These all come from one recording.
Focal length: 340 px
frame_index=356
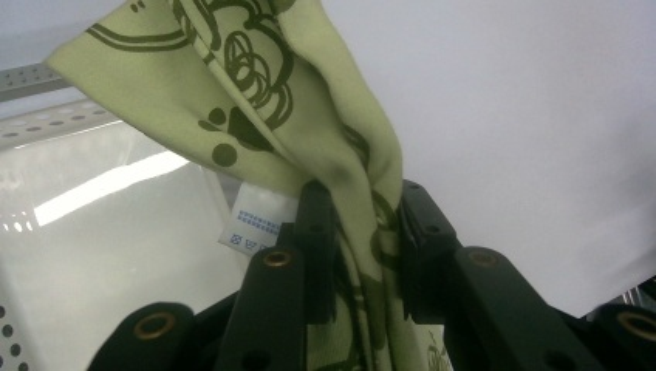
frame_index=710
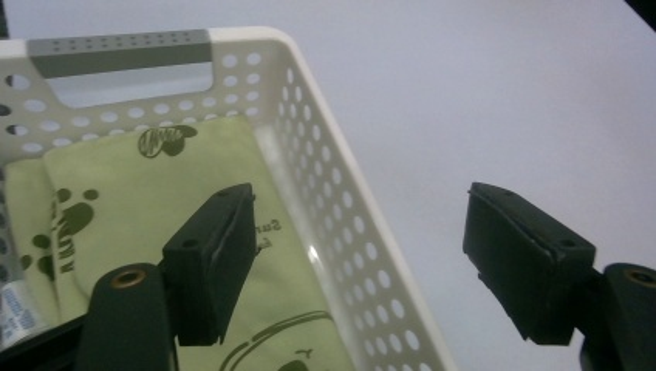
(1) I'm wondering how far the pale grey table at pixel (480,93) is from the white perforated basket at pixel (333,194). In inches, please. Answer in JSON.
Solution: {"value_in": 9.3}
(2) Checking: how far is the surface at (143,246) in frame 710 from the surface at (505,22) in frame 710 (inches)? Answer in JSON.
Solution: {"value_in": 18.2}
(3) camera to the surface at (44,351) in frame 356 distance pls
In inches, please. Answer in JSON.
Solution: {"value_in": 9.5}
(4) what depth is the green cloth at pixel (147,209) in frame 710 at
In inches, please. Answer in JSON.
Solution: {"value_in": 7.0}
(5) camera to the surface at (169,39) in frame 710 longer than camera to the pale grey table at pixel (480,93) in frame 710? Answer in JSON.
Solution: {"value": false}
